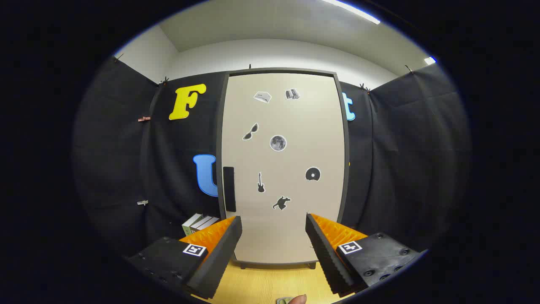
Depth of the closed cabinet door located at (282, 168) from the viewer in centimetres?

38.6

Depth check: which is nearer the camera, pixel (358, 78) or pixel (184, 169)?

pixel (184, 169)

Which one is farther, camera-wise: pixel (264, 251) or pixel (165, 109)?

pixel (165, 109)

